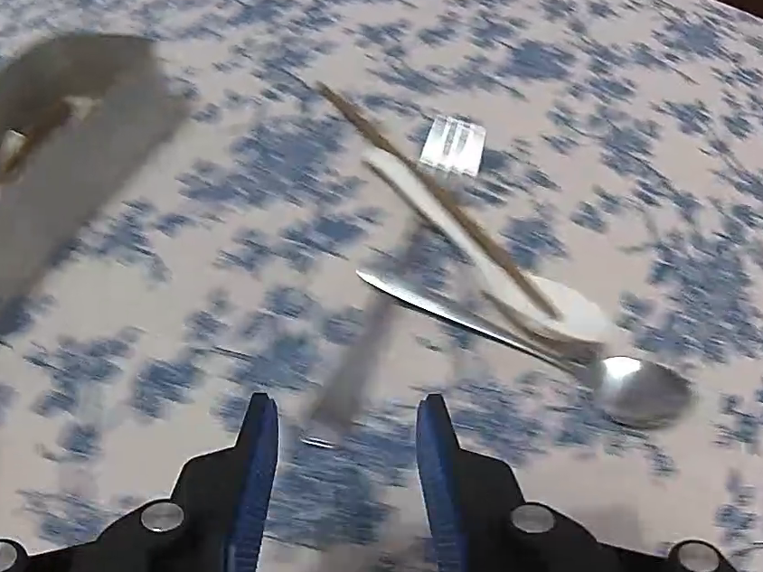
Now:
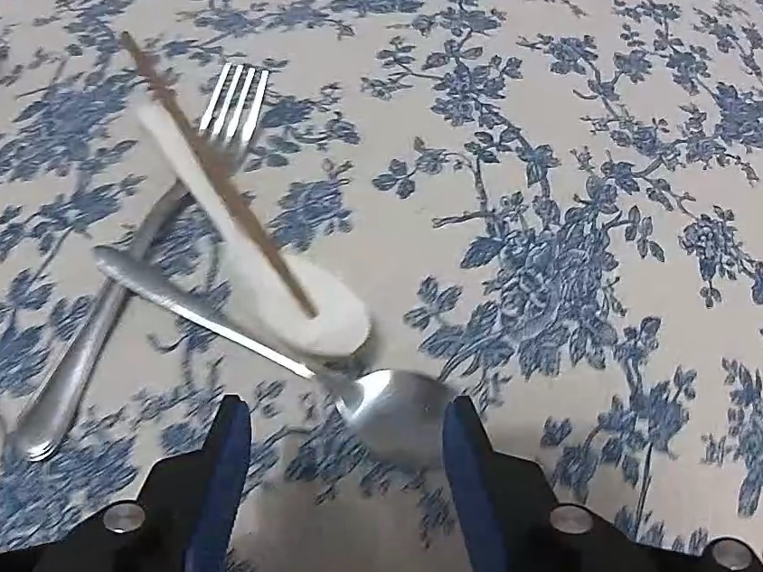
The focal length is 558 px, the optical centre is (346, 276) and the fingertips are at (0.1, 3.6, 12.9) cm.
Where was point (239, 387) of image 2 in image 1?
[505, 376]
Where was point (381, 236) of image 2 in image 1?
[588, 261]
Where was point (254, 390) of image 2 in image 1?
[516, 379]
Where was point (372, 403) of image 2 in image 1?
[622, 383]
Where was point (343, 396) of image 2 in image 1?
[584, 381]
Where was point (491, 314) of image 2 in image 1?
[677, 320]
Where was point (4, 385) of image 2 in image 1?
[276, 383]
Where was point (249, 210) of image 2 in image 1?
[488, 238]
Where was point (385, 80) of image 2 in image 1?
[560, 138]
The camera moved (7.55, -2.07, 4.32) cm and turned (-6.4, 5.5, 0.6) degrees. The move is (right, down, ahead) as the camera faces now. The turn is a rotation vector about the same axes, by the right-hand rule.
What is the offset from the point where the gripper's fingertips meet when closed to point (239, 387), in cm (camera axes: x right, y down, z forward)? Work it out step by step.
In image 1: (505, 376)
Lens distortion: small
Corrected for the turn = (505, 376) rotated by (6.4, -5.5, -0.6) degrees = (447, 310)
Disparity in x = 447 - 239 = 208 px
Pixels from centre = 447 - 346 = 101 px
Depth = (focal length * move right - pixels from centre * move ahead) / disparity = (558 * 7.55 - 101 * 4.32) / 208 = (4212.9 - 436.32) / 208 = 3776.58 / 208 = 18.2 cm
Right of the camera ≈ -3.6 cm
Down from the camera ≈ 3.7 cm
From the fingertips = (right, down, depth) - fingertips = (-3.6, 3.7, 18.2) - (0.1, 3.6, 12.9) = (-3.7, 0.1, 5.3) cm
Between the fingers? no
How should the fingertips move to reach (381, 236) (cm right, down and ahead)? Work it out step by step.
In image 1: (588, 261)
Lens distortion: too large to triangulate
Depth by eye ≈ 20.6 cm
Right of the camera = (x - centre x) * depth / focal length = (381 - 346) * 20.6 / 558 = 1.3 cm
Down from the camera = (y - centre y) * depth / focal length = (236 - 276) * 20.6 / 558 = -1.5 cm
From the fingertips = (right, down, depth) - fingertips = (1.3, -1.5, 20.6) - (0.1, 3.6, 12.9) = (1.2, -5.1, 7.7) cm
Between the fingers? no
